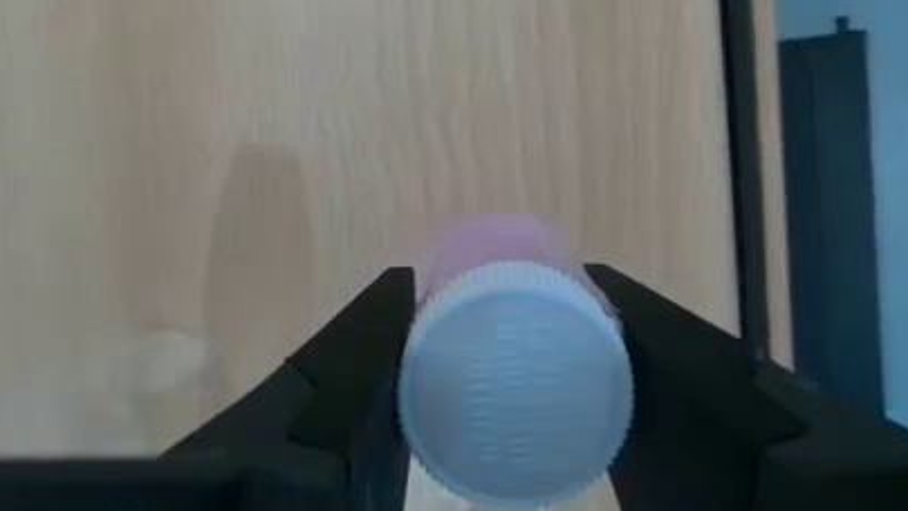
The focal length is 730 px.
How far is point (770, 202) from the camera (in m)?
0.181
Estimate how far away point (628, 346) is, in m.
0.082
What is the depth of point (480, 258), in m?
0.086
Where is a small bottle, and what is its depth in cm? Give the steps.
Position in the image: (512, 388)
Edges: (404, 363), (628, 363)
Size in pixels = 628 − 404 = 224 px
Physical size ≈ 2.4 cm
Distance = focal length × physical size ÷ size in pixels = 730 × 2.4 ÷ 224 = 7.8 cm
